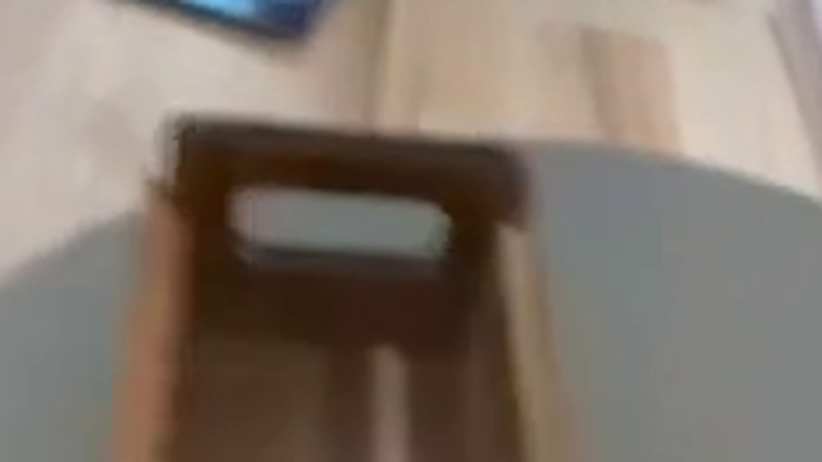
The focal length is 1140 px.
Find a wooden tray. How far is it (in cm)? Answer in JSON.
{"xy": [341, 372], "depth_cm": 25.2}
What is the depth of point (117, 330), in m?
0.258
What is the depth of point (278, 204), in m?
0.234
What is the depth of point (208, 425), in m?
0.238
